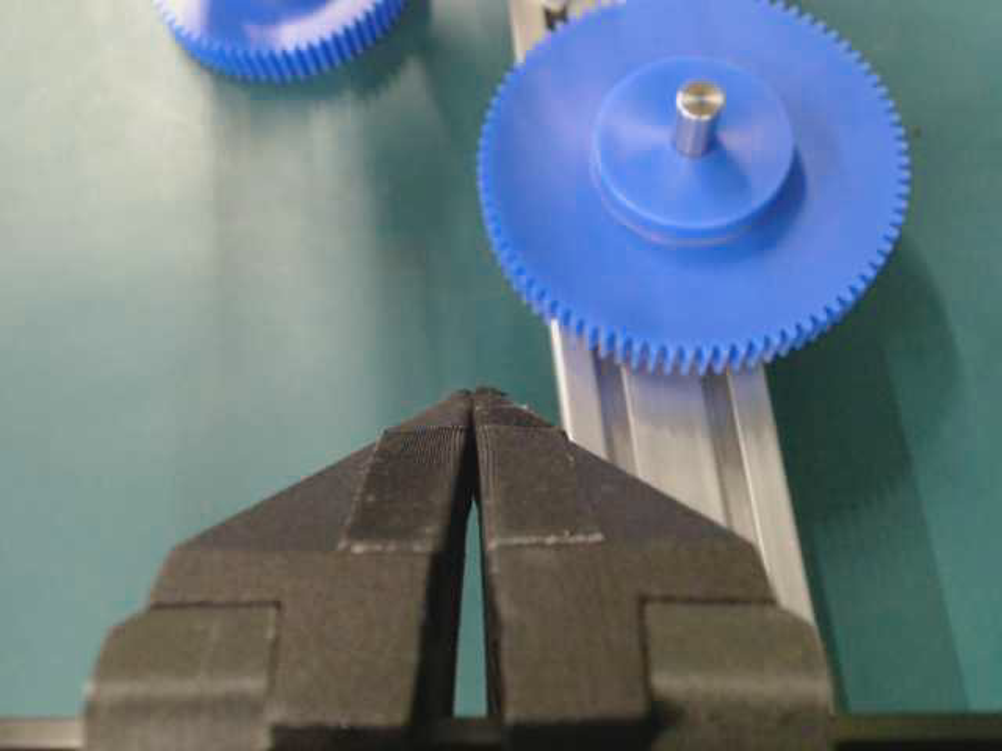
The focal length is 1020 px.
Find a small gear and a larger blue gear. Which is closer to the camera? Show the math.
Small gear: at (255, 39), depth ≈ 35.7 cm
Larger blue gear: at (589, 194), depth ≈ 28.3 cm
Compare the depths: 28.3 < 35.7
Closer: larger blue gear
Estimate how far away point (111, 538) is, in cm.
31.9
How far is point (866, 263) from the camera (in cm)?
27.1
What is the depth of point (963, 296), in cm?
32.0
